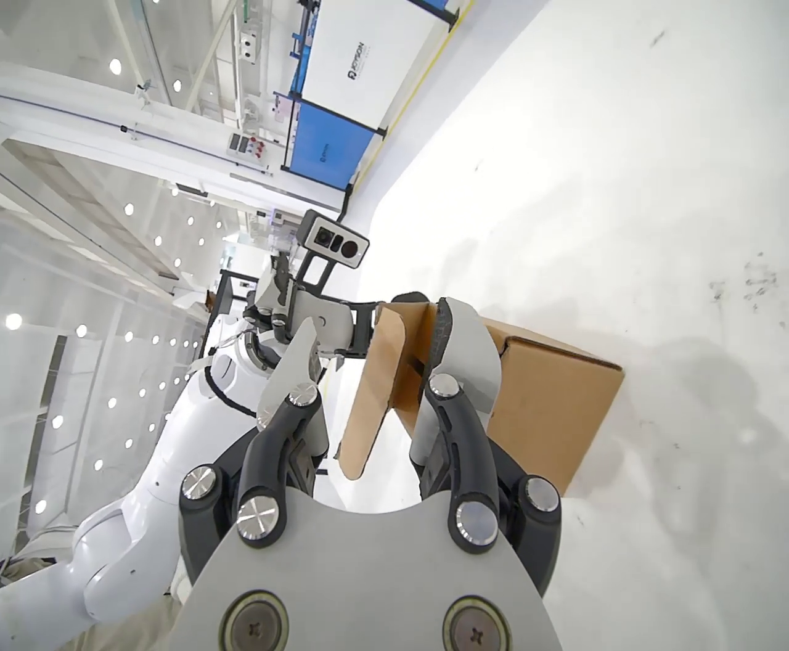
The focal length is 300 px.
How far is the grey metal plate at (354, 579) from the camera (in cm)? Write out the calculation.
Actual size ≈ 5.7 cm
Opposite edges: (203, 569), (523, 569)
Size in pixels = 523 - 203 = 320 px
Distance = focal length · actual size / size in pixels = 300 · 5.7 / 320 = 5.3 cm
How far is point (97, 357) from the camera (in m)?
4.02
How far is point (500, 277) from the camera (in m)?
0.25
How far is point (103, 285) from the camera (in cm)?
401.1
